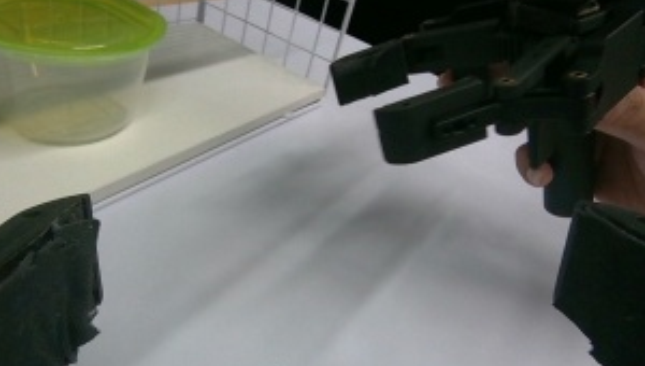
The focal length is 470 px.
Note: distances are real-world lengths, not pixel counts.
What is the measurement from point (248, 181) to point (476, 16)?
0.16 m

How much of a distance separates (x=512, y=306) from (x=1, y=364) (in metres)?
0.27

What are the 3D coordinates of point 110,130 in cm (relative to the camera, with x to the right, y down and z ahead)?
(-12.4, -3.1, 26.5)

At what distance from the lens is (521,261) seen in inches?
12.38

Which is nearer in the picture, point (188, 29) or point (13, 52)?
point (13, 52)

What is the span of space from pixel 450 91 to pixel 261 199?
0.474 ft

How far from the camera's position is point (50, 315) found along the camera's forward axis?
0.07 m

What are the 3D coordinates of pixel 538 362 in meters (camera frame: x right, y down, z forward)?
(0.111, 0.093, 0.247)

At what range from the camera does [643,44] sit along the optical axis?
19.5 cm

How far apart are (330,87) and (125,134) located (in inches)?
8.83

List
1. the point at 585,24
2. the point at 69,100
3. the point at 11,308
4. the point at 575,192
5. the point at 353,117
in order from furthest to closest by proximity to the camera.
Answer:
the point at 353,117, the point at 575,192, the point at 69,100, the point at 585,24, the point at 11,308

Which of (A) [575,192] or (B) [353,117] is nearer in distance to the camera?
(A) [575,192]

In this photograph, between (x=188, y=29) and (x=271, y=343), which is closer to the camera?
(x=271, y=343)

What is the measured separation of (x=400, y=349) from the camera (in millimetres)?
226

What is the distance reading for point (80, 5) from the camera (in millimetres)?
271

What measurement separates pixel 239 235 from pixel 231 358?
7.7 cm

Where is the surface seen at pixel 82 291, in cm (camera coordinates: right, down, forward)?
(-4.3, 1.9, 7.9)

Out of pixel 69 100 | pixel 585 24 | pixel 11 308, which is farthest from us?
pixel 69 100

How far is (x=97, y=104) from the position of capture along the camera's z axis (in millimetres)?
246

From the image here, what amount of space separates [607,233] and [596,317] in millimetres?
15

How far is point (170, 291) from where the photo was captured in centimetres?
21.3

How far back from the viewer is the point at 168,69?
356 mm

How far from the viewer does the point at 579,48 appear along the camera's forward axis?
0.624 ft
